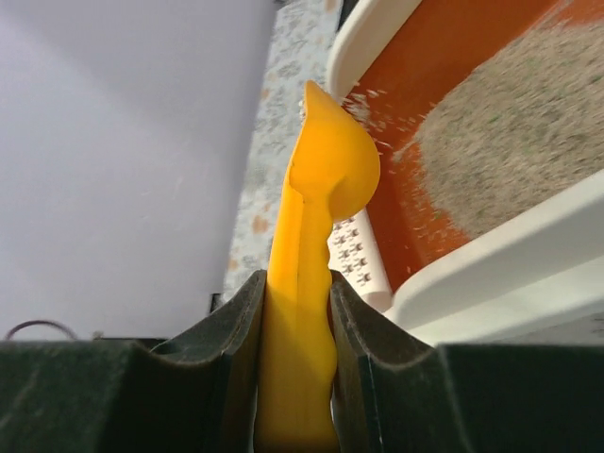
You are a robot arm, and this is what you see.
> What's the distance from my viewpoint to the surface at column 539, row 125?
Around 12.1 inches.
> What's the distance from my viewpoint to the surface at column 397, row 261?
Around 15.1 inches.
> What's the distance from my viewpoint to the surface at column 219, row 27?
Around 32.9 inches.
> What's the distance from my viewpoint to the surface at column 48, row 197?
Around 29.7 inches.
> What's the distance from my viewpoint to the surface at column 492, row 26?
Around 13.3 inches.
